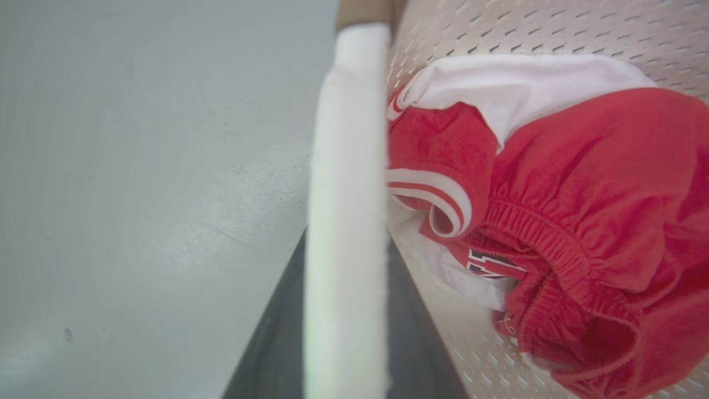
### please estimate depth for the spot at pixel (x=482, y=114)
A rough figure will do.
The camera is 155 mm from the spot at pixel (x=482, y=114).

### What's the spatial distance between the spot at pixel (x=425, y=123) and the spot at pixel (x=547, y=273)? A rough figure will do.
It comes to 120 mm.

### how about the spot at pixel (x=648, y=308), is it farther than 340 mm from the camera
No.

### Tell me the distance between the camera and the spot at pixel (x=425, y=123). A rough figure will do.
Looks like 163 mm.

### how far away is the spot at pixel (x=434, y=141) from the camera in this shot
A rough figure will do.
156 mm from the camera.

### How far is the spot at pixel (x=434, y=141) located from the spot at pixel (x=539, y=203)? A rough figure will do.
Approximately 69 mm.

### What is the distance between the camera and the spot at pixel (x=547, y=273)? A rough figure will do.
166 mm, roughly.

